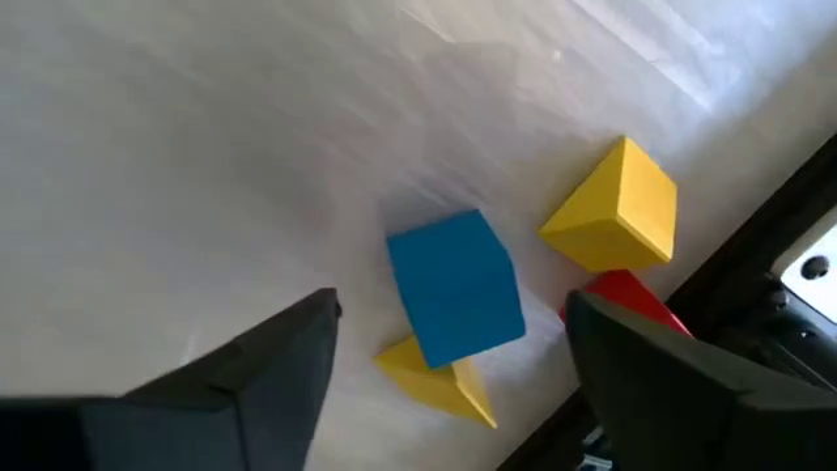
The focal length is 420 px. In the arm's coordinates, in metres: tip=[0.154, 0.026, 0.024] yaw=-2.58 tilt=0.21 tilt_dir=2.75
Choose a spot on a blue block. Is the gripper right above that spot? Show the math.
Blue block: pixel (455, 284)
Where the gripper would land: (451, 285)
Error right in the picture ≈ 0.001 m
Error up in the picture ≈ 0.000 m
Picture right, in the arm's axes = (cos(yaw), sin(yaw)) = (cos(-2.58), sin(-2.58)) = (-0.846, -0.533)
Picture up, in the arm's axes = (-sin(yaw), cos(yaw)) = (0.533, -0.846)
Move = error right · picture right + error up · picture up = 0.001 · (-0.846, -0.533) + 0.000 · (0.533, -0.846) = (-0.001, -0.001) m
Target = tip + move = (0.154, 0.026) + (-0.001, -0.001) = (0.153, 0.025) m
Distance to move = √((-0.001)² + (-0.001)²) = 0.001 m
Lined up (within 0.02 m)? 0.001 < 0.02, so yes
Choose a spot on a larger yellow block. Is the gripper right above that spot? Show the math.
Larger yellow block: pixel (615, 208)
Where the gripper would land: (451, 285)
Error right in the picture ≈ 0.046 m
Error up in the picture ≈ 0.020 m
Picture right, in the arm's axes = (cos(yaw), sin(yaw)) = (cos(-2.58), sin(-2.58)) = (-0.846, -0.533)
Picture up, in the arm's axes = (-sin(yaw), cos(yaw)) = (0.533, -0.846)
Move = error right · picture right + error up · picture up = 0.046 · (-0.846, -0.533) + 0.020 · (0.533, -0.846) = (-0.028, -0.041) m
Target = tip + move = (0.154, 0.026) + (-0.028, -0.041) = (0.126, -0.015) m
Distance to move = √((-0.028)² + (-0.041)²) = 0.050 m
Lined up (within 0.02 m)? 0.050 ≥ 0.02, so no
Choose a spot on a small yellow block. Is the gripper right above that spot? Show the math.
Small yellow block: pixel (438, 380)
Where the gripper would land: (451, 285)
Error right in the picture ≈ -0.001 m
Error up in the picture ≈ -0.041 m
Picture right, in the arm's axes = (cos(yaw), sin(yaw)) = (cos(-2.58), sin(-2.58)) = (-0.846, -0.533)
Picture up, in the arm's axes = (-sin(yaw), cos(yaw)) = (0.533, -0.846)
Move = error right · picture right + error up · picture up = -0.001 · (-0.846, -0.533) + (-0.041) · (0.533, -0.846) = (-0.021, 0.035) m
Target = tip + move = (0.154, 0.026) + (-0.021, 0.035) = (0.133, 0.061) m
Distance to move = √((-0.021)² + 0.035²) = 0.041 m
Lined up (within 0.02 m)? 0.041 ≥ 0.02, so no
